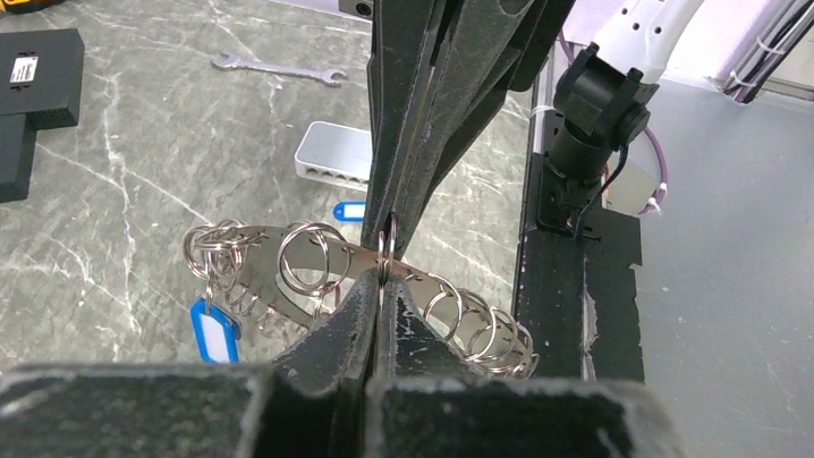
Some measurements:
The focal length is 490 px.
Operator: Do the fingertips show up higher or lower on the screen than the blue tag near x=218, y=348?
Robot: Higher.
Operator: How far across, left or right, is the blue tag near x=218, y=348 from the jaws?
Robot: Left by 14.1 centimetres.
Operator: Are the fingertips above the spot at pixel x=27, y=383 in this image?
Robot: Yes.
